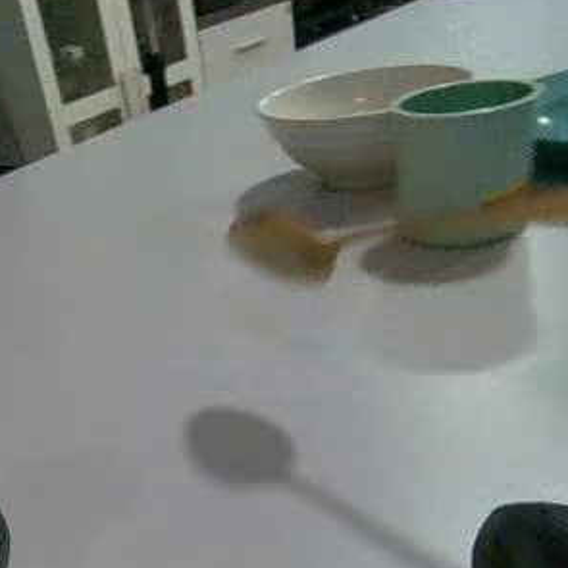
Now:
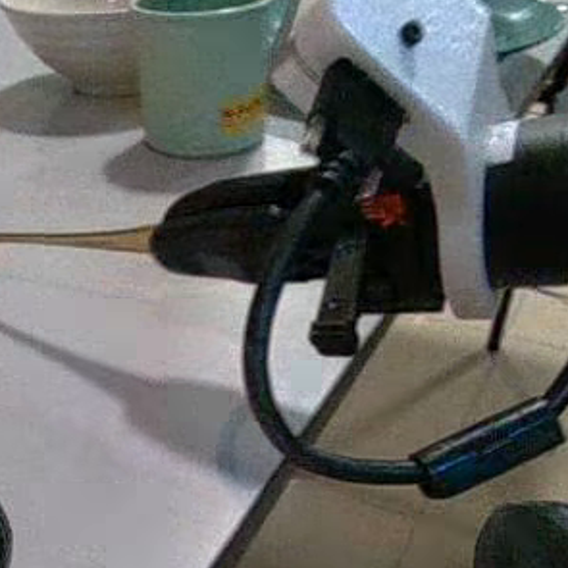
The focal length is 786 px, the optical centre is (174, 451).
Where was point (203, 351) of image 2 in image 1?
[480, 443]
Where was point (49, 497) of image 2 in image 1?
out of view
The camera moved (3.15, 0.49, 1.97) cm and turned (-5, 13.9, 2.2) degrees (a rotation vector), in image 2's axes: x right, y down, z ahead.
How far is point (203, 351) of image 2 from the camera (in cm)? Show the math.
In image 1: (480, 443)
Lens distortion: small
Without the rotation = (480, 443) rotated by (5, -13.9, -2.2) degrees = (275, 369)
Parallax in x = 275 - 203 = 72 px
Pixels from centre = 275 - 174 = 101 px
Depth = (focal length × move right - pixels from centre × move ahead) / parallax = (786 × 3.15 - 101 × 1.97) / 72 = (2475.9 - 198.97) / 72 = 2276.93 / 72 = 31.6 cm
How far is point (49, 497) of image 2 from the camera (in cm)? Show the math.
In image 1: out of view, so can't triangulate
Estimated depth ≈ 25.5 cm
